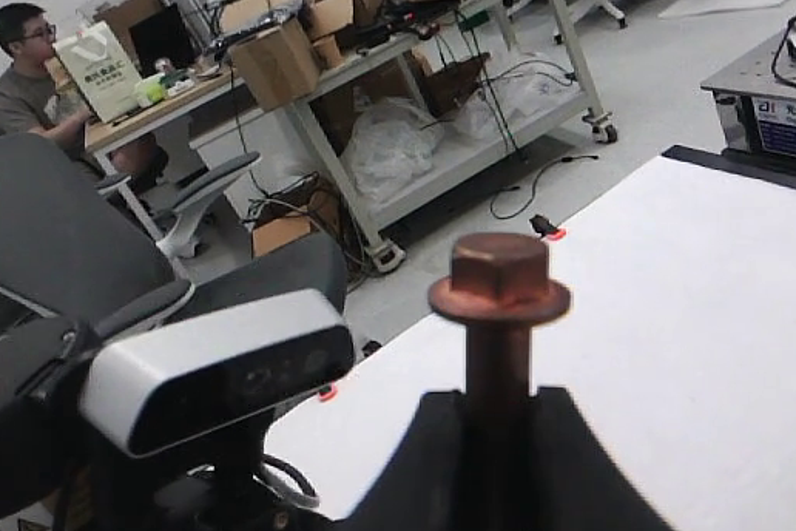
- I'm wondering how far the cardboard box seen at x=275, y=62 is from the copper bolt seen at x=499, y=294.
- 2.148 meters
- 0.4 meters wide hole, the cardboard box seen at x=275, y=62 pass or not
- yes
